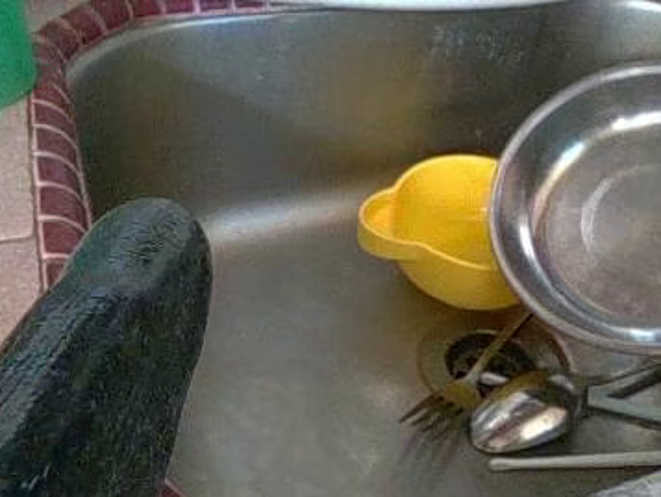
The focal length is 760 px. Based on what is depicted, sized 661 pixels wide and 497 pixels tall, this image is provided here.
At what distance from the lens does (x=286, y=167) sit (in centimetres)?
45.2

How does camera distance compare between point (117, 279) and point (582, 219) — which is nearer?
point (117, 279)

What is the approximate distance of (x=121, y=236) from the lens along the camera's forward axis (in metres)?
0.09

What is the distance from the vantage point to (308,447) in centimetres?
35.8

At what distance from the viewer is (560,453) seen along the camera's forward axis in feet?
1.21

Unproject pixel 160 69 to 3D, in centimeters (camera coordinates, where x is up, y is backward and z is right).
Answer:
(9.1, -38.4, -8.7)

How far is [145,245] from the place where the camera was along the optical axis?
89 mm

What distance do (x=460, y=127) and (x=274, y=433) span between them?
9.14 inches

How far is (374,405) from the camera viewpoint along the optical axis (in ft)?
1.25

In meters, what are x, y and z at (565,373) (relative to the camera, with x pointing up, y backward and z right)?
(-0.067, -0.394, 0.126)

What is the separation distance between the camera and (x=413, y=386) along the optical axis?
39.2cm

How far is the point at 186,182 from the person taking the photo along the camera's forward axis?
16.70 inches

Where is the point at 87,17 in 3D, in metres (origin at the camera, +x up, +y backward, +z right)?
(0.109, -0.357, -0.115)

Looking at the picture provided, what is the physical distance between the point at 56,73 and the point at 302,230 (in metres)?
0.19

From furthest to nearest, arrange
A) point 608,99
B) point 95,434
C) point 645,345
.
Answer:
point 608,99
point 645,345
point 95,434

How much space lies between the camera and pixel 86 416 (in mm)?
68

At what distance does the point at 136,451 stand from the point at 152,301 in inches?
0.60

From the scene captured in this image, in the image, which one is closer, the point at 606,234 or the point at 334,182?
the point at 606,234

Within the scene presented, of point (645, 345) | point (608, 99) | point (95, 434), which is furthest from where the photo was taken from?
point (608, 99)

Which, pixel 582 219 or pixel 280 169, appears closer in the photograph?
pixel 582 219

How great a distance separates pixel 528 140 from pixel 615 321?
0.340 ft

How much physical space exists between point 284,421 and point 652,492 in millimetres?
239

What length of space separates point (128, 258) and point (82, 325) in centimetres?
1.3
